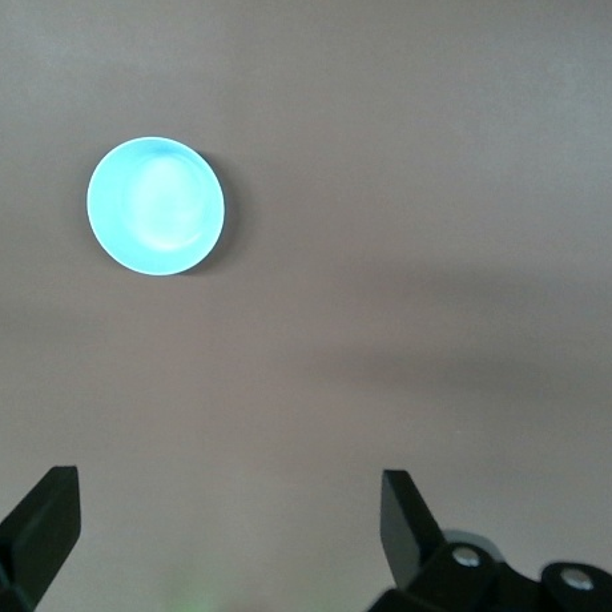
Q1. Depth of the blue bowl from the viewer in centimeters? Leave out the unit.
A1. 48.6

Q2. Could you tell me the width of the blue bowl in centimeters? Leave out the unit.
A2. 12.0

